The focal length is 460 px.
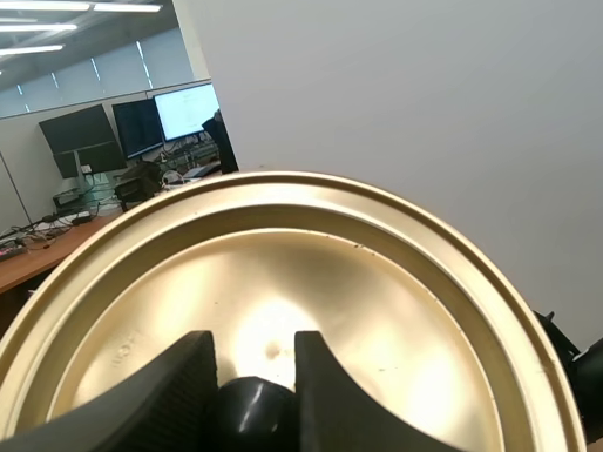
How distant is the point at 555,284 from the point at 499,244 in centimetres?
8.6

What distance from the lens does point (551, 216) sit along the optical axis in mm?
550

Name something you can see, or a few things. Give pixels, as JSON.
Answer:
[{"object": "lid", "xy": [391, 307]}]

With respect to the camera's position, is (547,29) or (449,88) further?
(449,88)

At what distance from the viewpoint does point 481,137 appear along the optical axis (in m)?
0.553

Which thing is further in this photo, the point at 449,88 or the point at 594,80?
the point at 449,88

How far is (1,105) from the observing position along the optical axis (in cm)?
430.7

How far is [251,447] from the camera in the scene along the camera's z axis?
106mm

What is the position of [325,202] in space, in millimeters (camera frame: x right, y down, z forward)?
(8, -8, 161)

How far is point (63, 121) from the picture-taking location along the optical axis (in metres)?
2.705

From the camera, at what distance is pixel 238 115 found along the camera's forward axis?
70.5 centimetres

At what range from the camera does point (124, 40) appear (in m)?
4.576

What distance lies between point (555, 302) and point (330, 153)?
362mm

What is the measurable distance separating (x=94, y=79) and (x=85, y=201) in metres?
2.607

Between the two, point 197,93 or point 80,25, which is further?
point 80,25

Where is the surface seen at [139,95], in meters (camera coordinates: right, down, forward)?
(-1.231, -0.987, 3.469)

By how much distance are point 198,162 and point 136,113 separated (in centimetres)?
60.2

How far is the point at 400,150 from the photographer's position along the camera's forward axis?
0.607 meters
